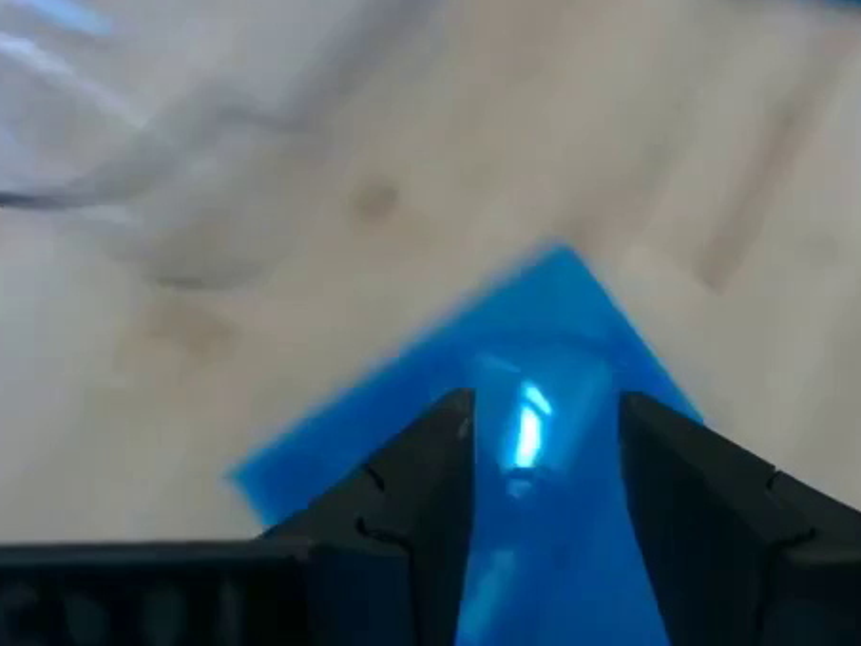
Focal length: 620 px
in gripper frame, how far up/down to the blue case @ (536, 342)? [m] down: 0.035 meters
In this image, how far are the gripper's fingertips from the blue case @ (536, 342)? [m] about 0.121 meters
